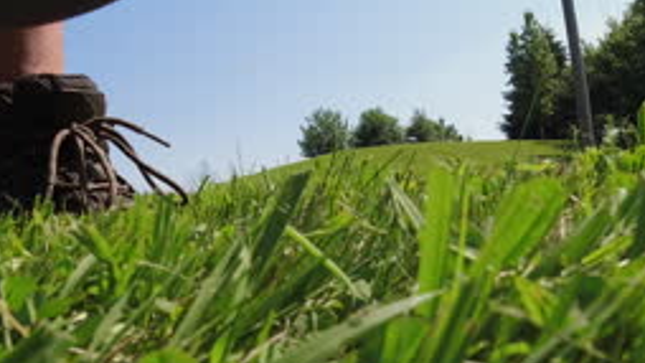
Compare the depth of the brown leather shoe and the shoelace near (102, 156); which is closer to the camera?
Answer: shoelace
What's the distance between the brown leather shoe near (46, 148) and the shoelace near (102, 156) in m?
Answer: 0.179
